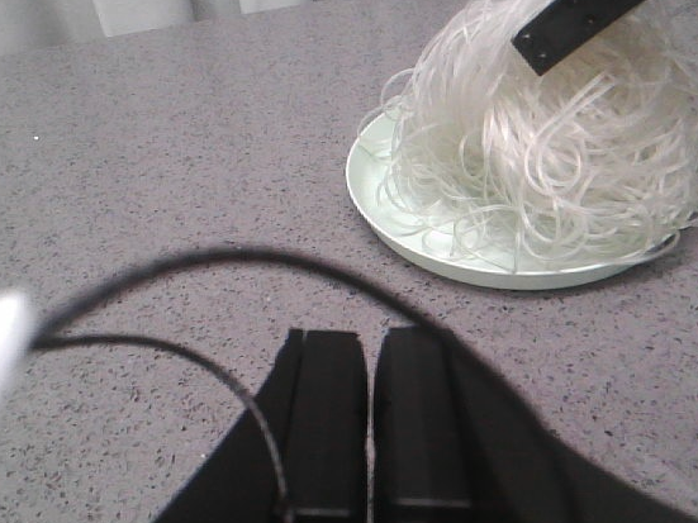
The spot at pixel [174, 10] and the plate near [389, 214]: distance? Answer: ~38.9 cm
Distance of the vermicelli near [560, 144] from the lens? Answer: ~25.8 cm
Roughly how far is the spot at pixel [190, 155] from the vermicelli near [560, 144] in the actual scene? Answer: ~24.8 cm
